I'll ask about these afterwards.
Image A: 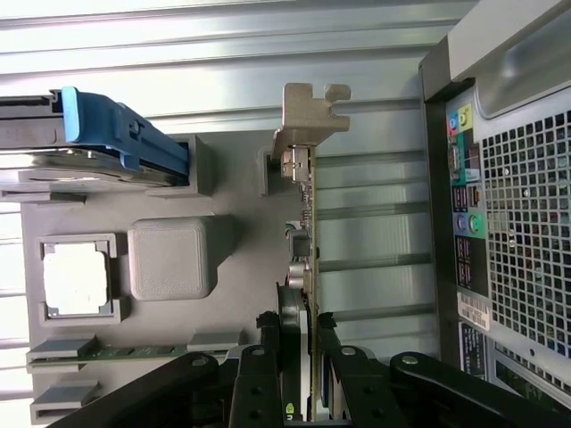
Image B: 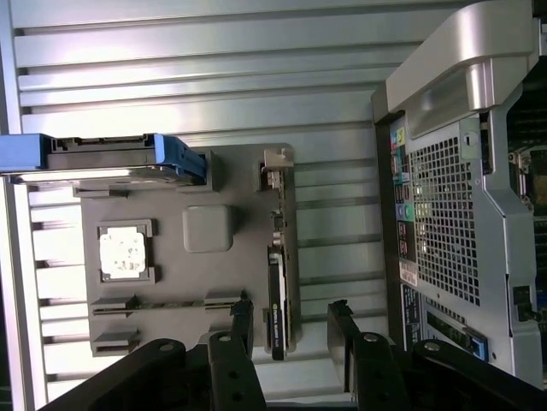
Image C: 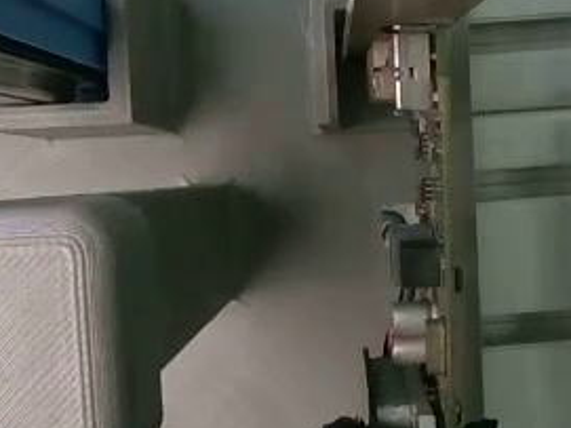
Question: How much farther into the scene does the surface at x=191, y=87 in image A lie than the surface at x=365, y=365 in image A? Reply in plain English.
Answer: Around 17.0 centimeters, I think.

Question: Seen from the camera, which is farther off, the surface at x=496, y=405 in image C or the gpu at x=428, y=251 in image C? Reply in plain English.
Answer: Farther: the surface at x=496, y=405 in image C

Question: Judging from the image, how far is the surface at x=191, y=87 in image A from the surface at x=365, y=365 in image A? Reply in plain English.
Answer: Approximately 23.8 centimeters.

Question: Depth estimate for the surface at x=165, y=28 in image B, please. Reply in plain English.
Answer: It's about 34.5 centimeters away.

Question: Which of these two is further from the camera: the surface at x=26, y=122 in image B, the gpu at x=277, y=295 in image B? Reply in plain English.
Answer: The surface at x=26, y=122 in image B is the farther one.

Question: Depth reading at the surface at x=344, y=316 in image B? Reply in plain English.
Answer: The camera is 13.2 centimeters from the surface at x=344, y=316 in image B.

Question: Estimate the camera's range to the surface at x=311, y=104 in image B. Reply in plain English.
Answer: Roughly 34.7 centimeters from the viewpoint.

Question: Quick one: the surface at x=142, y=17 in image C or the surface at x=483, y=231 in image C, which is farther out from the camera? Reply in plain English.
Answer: That would be the surface at x=483, y=231 in image C.

